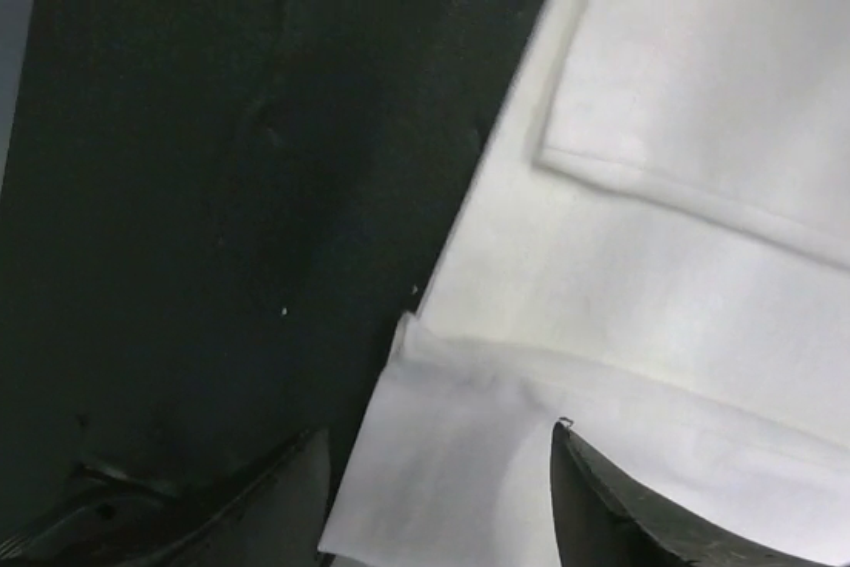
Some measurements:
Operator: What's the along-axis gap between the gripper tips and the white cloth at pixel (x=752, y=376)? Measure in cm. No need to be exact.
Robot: 3 centimeters
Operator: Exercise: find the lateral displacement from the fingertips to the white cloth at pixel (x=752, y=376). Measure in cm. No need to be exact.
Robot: Right 9 centimeters
